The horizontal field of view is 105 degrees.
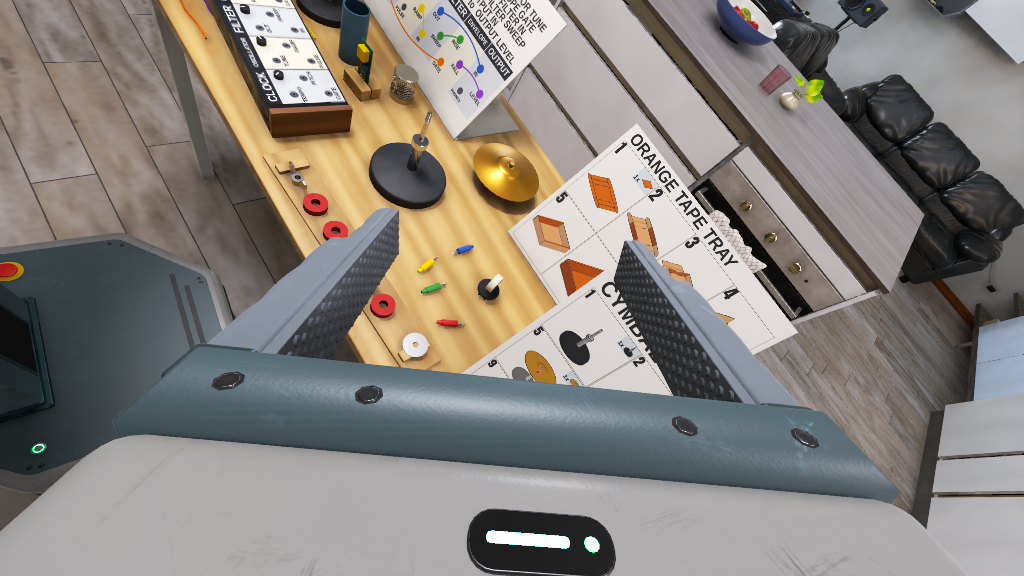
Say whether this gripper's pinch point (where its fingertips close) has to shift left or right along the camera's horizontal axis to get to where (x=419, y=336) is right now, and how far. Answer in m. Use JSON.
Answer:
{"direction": "left", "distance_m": 0.141}

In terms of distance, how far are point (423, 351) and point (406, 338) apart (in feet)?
0.105

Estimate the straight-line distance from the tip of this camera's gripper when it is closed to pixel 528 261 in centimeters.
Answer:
57.6

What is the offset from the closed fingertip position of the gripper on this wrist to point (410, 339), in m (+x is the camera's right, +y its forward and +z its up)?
(-0.152, 0.392, -0.099)

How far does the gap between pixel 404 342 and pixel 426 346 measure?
0.110 feet

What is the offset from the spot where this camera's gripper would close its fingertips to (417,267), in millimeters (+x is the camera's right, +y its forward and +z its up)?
(-160, 468, 13)

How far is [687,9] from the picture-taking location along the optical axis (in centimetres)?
152.9

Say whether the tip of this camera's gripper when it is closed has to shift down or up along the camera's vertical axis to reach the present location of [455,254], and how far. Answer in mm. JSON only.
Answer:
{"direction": "up", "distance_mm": 39}

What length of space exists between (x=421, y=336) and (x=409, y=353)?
3.3 cm

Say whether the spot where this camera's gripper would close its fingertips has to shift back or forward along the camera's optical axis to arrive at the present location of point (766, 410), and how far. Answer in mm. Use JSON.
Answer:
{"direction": "back", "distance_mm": 125}

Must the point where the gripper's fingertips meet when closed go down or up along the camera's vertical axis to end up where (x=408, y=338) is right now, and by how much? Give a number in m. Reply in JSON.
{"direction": "down", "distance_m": 0.097}

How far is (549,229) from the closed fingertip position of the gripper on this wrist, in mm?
562

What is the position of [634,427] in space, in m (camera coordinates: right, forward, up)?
(0.022, 0.073, -0.026)

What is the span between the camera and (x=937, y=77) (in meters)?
3.675

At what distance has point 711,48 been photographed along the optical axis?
57.22 inches

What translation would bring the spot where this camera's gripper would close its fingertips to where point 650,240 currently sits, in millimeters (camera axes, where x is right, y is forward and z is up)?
(239, 478, 60)

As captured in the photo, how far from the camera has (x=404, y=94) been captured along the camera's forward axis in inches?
33.10

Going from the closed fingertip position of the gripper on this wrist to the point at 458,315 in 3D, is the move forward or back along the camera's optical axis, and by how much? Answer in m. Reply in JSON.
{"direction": "forward", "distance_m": 0.463}

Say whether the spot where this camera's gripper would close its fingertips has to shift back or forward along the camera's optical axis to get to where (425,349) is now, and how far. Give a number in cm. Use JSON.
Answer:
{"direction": "forward", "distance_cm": 39.5}

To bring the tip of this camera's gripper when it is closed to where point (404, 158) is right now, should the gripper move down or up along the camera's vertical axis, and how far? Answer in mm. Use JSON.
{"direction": "up", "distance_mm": 215}
